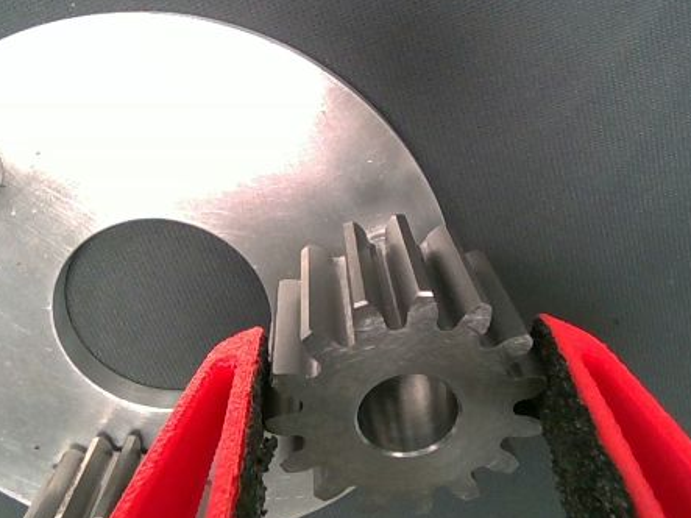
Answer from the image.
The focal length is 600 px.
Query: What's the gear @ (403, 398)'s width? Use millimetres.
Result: around 38 mm
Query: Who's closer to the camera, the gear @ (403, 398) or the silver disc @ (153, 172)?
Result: the gear
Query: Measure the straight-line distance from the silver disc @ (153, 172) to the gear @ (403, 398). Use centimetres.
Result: around 7.0 cm
